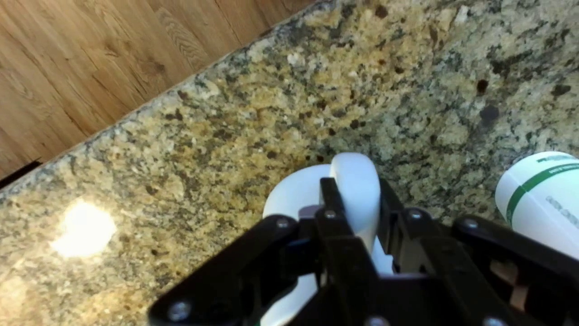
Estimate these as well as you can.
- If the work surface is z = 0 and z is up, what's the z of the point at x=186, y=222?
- Its height is 0 mm.
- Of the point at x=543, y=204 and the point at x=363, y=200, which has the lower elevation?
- It's the point at x=543, y=204.
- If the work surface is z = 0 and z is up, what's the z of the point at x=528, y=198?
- Its height is 36 mm.
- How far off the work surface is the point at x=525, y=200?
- It's 36 mm up.
